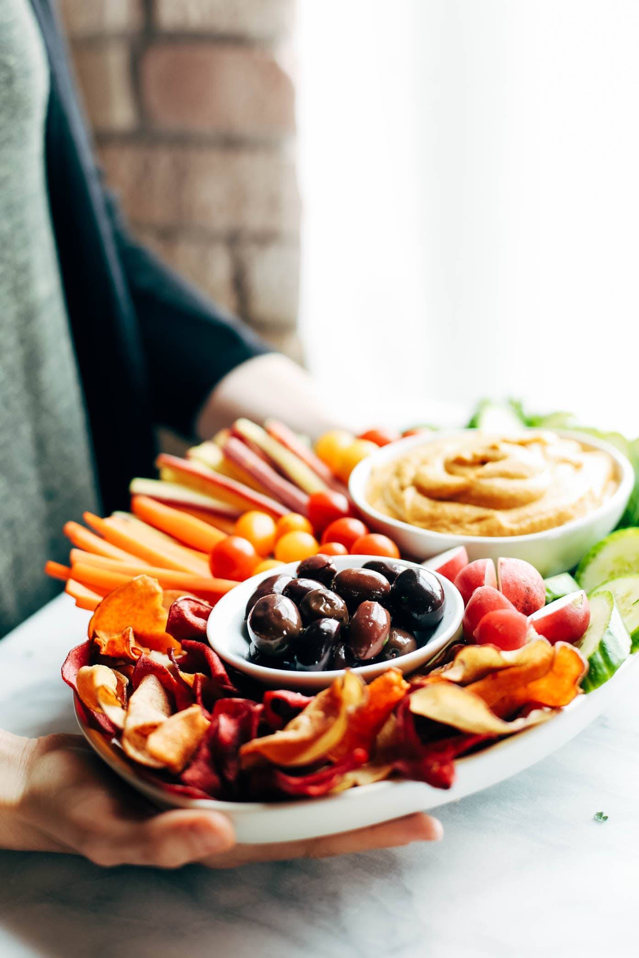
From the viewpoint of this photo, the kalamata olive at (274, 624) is 0.507 meters away.
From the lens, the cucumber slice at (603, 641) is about 0.508 meters away.
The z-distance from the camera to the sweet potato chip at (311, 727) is 0.457 meters.
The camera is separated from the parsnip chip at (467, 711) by 0.461 meters.
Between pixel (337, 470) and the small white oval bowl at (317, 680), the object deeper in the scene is pixel (337, 470).
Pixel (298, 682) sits 0.502 meters from the camera.
